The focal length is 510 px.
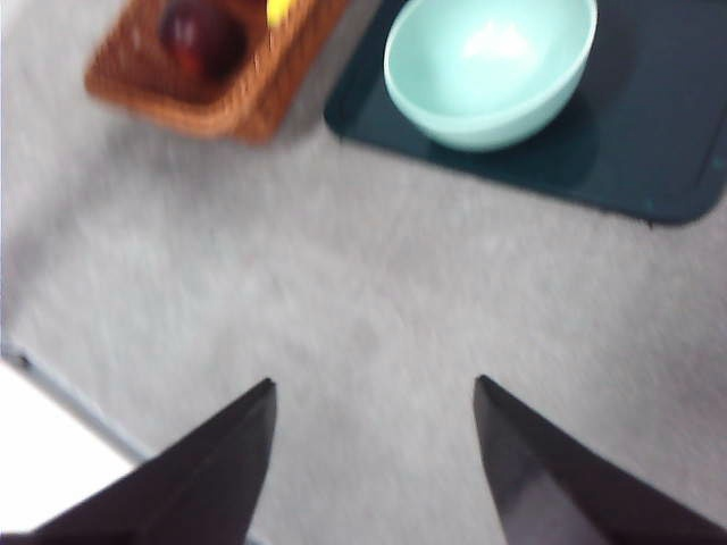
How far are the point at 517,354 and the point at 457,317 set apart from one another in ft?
0.133

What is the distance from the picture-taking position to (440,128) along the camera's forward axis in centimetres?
29.8

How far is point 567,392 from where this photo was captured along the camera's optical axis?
0.879ft

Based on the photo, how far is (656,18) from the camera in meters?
0.324

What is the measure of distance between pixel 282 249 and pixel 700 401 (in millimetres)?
266

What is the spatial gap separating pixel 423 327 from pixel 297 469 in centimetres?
11.3

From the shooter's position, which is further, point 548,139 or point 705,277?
point 548,139

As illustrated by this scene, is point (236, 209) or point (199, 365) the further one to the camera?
point (236, 209)

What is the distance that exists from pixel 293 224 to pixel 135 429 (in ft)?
0.597

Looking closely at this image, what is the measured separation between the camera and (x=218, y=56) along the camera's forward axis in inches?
16.84

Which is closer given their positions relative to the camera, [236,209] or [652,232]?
[652,232]

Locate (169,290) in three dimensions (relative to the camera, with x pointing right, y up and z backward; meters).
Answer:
(-0.156, -0.015, -0.396)

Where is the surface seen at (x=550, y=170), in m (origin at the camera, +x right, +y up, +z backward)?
(0.108, 0.061, -0.313)

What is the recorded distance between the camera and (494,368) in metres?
0.285

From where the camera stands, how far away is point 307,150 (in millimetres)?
396

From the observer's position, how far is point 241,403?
0.106 meters

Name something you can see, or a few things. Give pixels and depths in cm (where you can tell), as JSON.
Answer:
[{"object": "basket", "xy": [217, 95]}, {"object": "bowl", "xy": [489, 68], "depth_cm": 35.3}, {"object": "dark maroon ball", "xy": [199, 32], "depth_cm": 41.0}]

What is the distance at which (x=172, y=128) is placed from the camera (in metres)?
0.465
